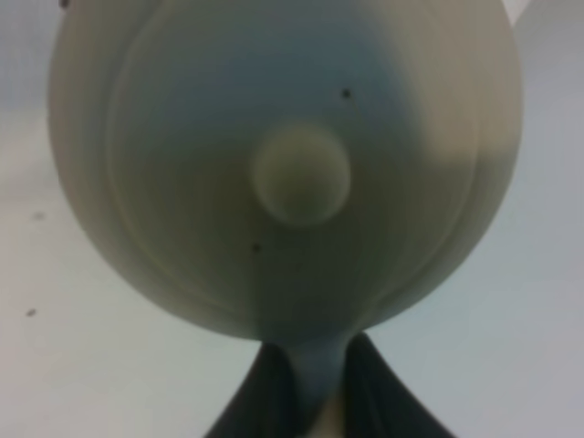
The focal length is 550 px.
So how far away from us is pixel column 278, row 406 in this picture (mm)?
88 millimeters
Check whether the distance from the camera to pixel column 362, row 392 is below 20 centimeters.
yes
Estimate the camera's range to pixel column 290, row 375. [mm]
102 millimeters
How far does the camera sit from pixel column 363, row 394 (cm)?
9 centimeters
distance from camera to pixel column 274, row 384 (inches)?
4 inches
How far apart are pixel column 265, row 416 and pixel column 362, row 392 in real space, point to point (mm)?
17 millimeters
